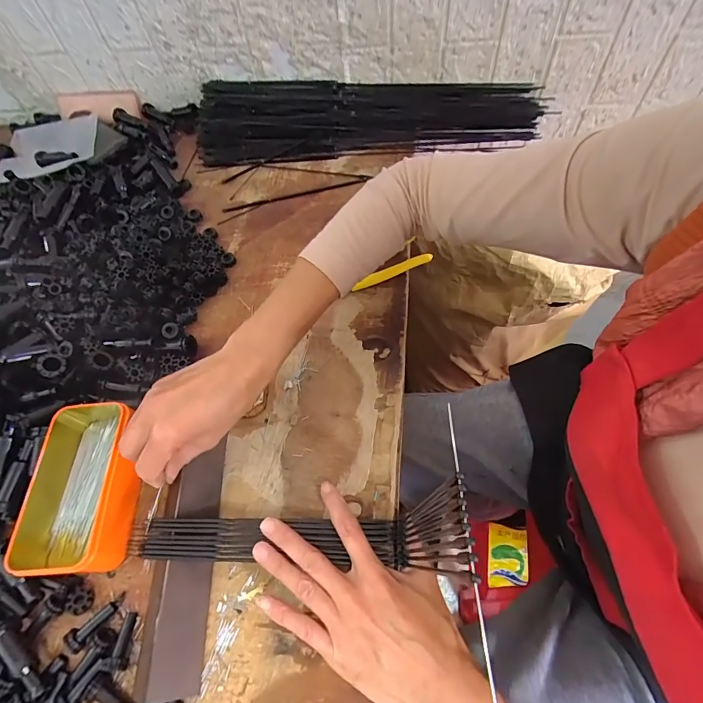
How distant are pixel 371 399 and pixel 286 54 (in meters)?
0.53

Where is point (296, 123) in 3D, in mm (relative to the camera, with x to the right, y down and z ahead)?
(-83, -343, 577)

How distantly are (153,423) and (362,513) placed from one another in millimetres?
194

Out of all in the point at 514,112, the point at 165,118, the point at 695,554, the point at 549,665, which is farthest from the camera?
the point at 165,118

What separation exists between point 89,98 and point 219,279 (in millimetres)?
443

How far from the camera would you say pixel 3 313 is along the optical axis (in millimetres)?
422

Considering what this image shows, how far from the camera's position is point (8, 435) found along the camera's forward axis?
1.235ft

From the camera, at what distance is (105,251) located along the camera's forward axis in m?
0.46

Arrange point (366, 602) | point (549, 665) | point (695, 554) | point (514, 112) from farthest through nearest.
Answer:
point (514, 112) → point (549, 665) → point (366, 602) → point (695, 554)

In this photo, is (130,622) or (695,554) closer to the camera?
(695,554)

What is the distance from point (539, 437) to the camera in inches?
19.19

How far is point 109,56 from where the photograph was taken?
600 millimetres

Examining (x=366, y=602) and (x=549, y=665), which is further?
(x=549, y=665)

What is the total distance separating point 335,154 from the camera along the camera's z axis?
58.2 cm

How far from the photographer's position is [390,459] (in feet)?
1.21

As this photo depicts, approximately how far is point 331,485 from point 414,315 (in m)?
0.46

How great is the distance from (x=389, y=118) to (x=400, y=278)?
28.4 cm

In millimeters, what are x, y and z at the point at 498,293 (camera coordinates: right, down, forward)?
(239, -94, 626)

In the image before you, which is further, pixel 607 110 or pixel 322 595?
pixel 607 110

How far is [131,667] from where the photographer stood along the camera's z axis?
306 mm

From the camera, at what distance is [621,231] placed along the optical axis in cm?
23.8

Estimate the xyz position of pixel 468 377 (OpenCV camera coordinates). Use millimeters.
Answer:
(266, 60, 873)

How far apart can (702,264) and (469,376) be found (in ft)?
2.26
